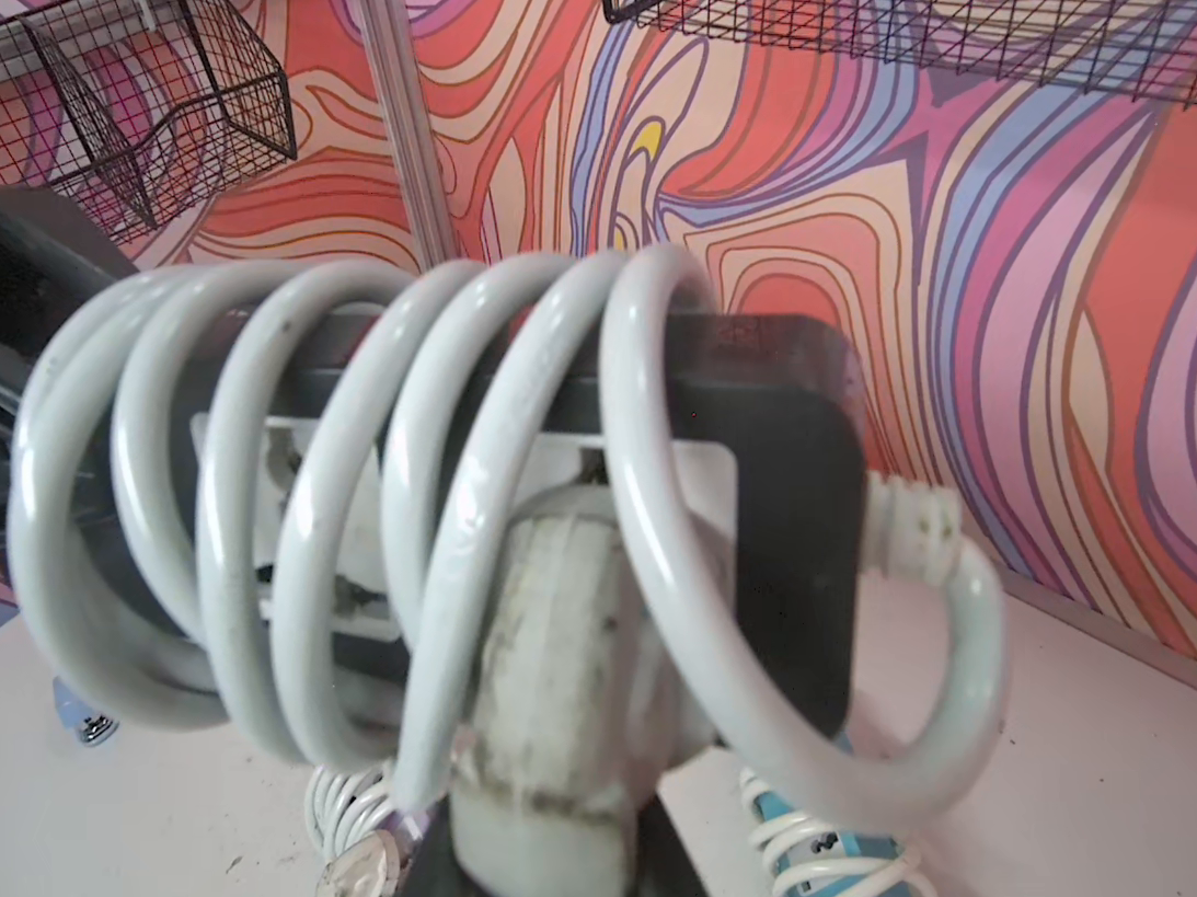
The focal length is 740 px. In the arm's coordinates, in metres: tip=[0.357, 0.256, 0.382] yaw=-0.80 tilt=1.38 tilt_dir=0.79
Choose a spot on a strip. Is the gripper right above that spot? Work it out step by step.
Strip: at (790, 436)
Going straight down, the gripper lands at: (547, 830)
Error right in the image ≈ 0.032 m
Error up in the image ≈ 0.020 m
Image right, in the arm's axes = (cos(yaw), sin(yaw)) = (cos(-0.80), sin(-0.80)) = (0.697, -0.717)
Image up, in the arm's axes = (-sin(yaw), cos(yaw)) = (0.717, 0.697)
Move = error right · image right + error up · image up = 0.032 · (0.697, -0.717) + 0.020 · (0.717, 0.697) = (0.037, -0.009) m
Goal = tip + move = (0.357, 0.256) + (0.037, -0.009) = (0.394, 0.247) m
Distance to move = √(0.037² + (-0.009)²) = 0.038 m
Lined up (within 0.02 m)? 0.038 ≥ 0.02, so no
